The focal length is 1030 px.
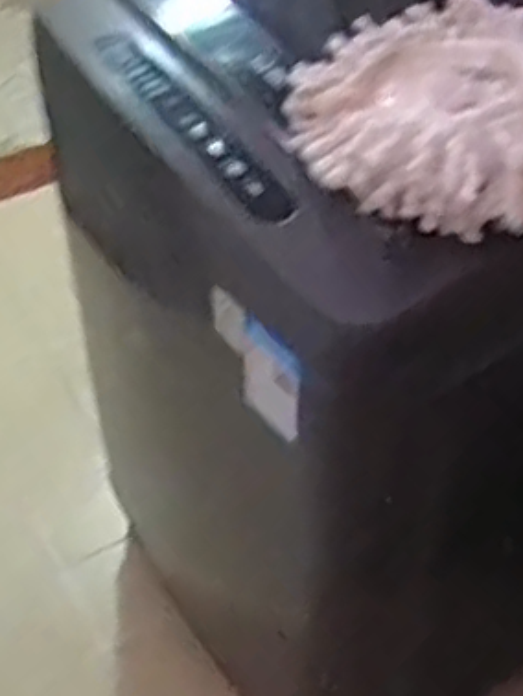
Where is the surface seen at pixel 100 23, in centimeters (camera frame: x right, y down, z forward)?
(-13.8, -28.0, 90.2)

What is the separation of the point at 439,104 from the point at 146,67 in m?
0.26

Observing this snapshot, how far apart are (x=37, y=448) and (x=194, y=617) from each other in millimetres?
457

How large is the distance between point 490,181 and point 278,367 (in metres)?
0.22

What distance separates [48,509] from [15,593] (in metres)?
0.14

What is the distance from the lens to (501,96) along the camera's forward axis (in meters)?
0.71

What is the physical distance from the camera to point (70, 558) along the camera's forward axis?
158.0 centimetres

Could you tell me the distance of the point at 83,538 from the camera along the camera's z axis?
1.59 meters

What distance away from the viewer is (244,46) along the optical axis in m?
0.87

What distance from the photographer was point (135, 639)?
1.38 meters

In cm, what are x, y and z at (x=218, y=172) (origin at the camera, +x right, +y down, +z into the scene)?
(-3.3, -13.6, 79.9)

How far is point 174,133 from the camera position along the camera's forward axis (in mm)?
823

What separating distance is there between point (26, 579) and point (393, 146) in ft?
3.61

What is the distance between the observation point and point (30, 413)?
1690 millimetres

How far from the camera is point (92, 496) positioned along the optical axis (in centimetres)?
161.5

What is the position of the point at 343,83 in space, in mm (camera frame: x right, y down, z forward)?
(62, -198, 774)

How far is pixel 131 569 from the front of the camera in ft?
4.67
